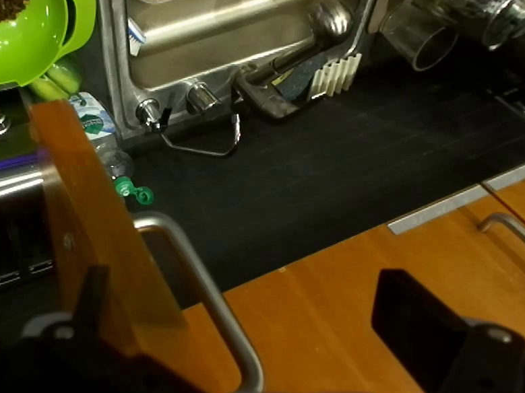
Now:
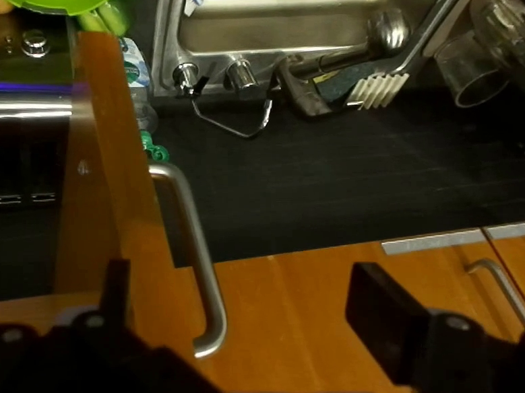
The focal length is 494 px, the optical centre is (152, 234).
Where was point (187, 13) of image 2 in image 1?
[134, 53]
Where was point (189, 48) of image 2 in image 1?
[145, 85]
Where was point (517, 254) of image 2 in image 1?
[523, 198]
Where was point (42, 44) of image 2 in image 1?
[1, 120]
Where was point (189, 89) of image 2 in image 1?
[155, 124]
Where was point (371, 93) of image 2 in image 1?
[330, 81]
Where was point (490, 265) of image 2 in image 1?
[501, 218]
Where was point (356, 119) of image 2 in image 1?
[323, 109]
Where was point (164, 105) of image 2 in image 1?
[135, 145]
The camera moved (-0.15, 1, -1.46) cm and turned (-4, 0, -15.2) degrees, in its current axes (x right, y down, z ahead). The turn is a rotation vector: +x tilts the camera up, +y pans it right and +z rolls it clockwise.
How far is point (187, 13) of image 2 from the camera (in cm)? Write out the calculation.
In image 1: (134, 53)
Lens distortion: small
With the camera's turn undone = (134, 53) rotated by (4, 0, 15.2) degrees = (188, 15)
Disparity in y = 15 - 13 = 2 px, too small to triangulate
Depth ≈ 86.0 cm
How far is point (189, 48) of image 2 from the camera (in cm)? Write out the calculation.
In image 1: (145, 85)
Lens distortion: small
With the camera's turn undone = (145, 85) rotated by (4, 0, 15.2) degrees = (190, 50)
Disparity in y = 50 - 48 = 2 px, too small to triangulate
Depth ≈ 91.3 cm
